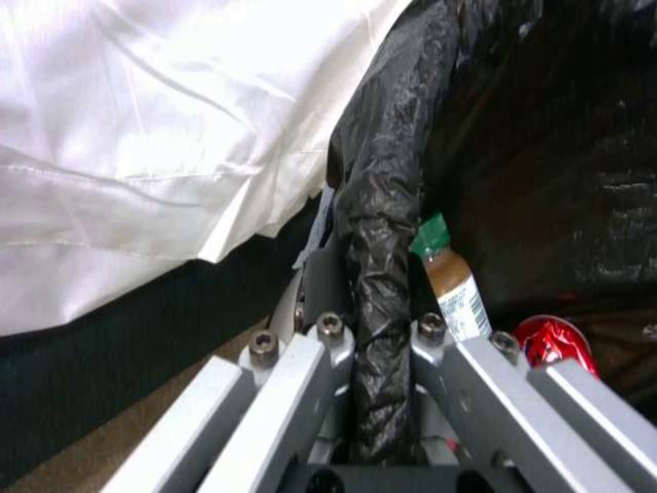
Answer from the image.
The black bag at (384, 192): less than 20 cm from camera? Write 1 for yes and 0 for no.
1
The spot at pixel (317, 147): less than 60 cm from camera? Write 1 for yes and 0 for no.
1
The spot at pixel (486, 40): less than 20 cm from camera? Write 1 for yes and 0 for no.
1
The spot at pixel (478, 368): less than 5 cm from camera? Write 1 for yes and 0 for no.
0
